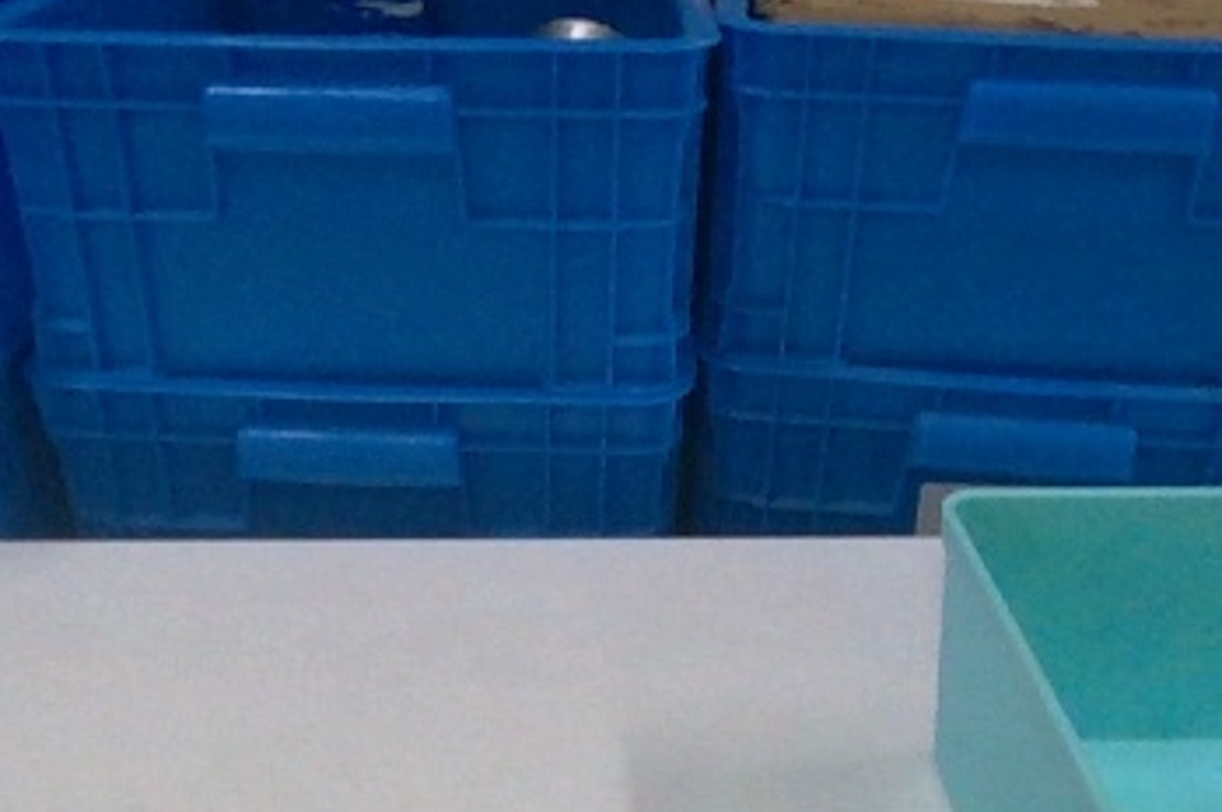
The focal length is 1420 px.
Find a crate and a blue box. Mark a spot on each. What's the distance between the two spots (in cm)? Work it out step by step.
Crate: pixel (264, 197), depth ≈ 60.9 cm
Blue box: pixel (982, 201), depth ≈ 64.0 cm
Difference across the image ≈ 31.7 cm
Depth difference = 64.0 − 60.9 = 3.1 cm
Total distance = √(difference across the image² + depth difference²) = √(31.7² + 3.1²) = 31.9 cm
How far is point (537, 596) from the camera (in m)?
0.59
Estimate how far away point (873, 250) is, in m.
0.66
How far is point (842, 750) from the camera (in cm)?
50.5
